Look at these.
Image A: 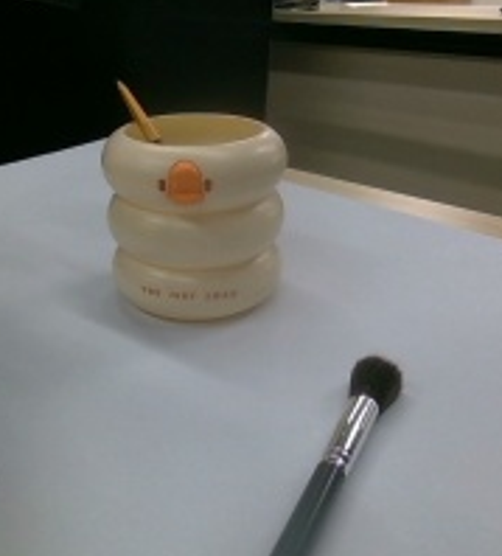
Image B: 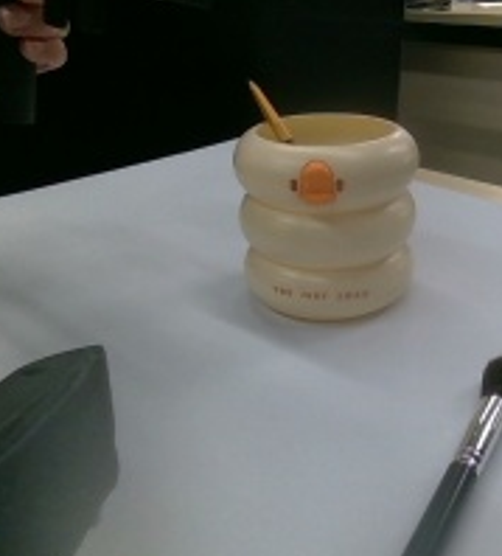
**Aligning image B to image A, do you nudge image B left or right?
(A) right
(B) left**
(B) left

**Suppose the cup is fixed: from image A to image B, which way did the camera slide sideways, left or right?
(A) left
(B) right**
(A) left

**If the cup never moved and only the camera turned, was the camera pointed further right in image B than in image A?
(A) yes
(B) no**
(B) no

